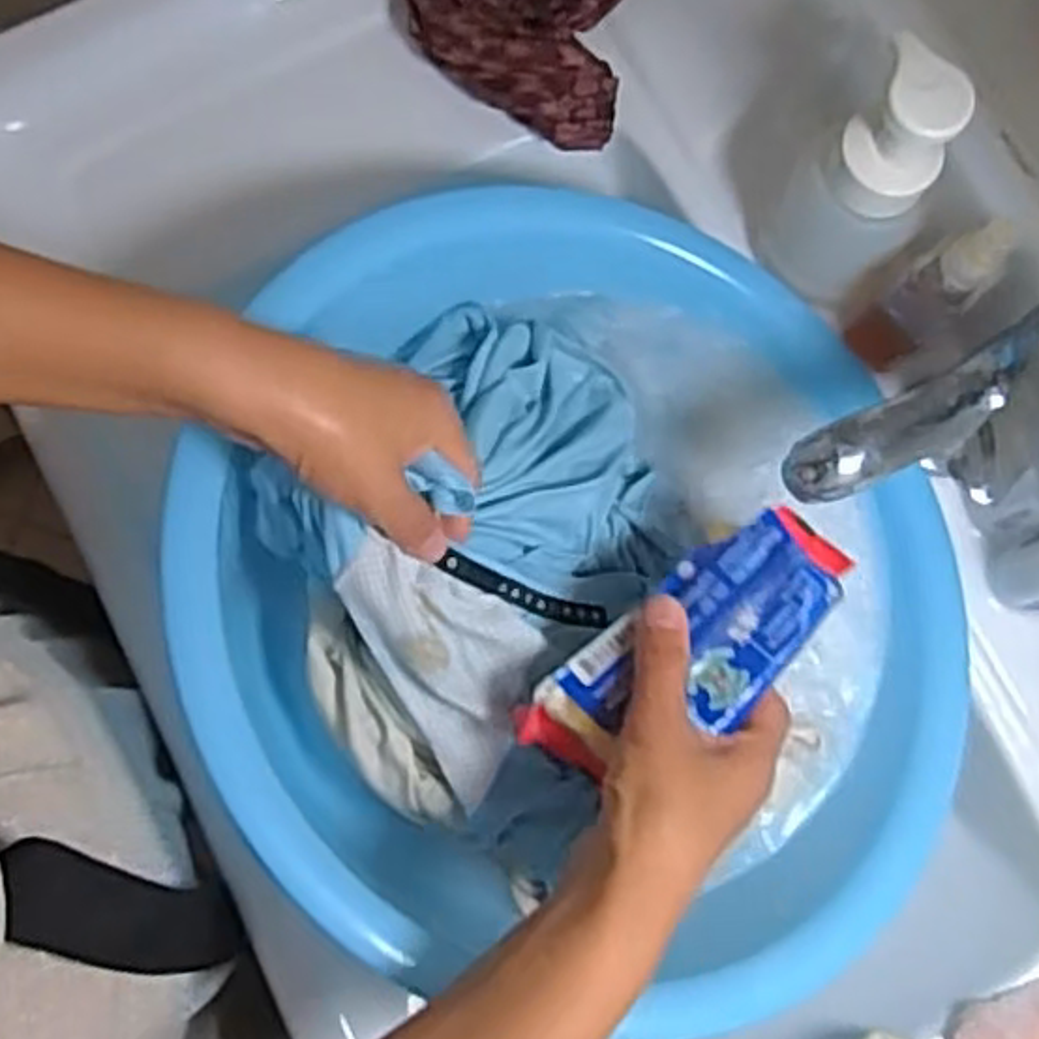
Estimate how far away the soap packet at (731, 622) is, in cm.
49.1
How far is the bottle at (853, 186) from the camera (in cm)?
53.3
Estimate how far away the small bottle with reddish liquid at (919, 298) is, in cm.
54.3
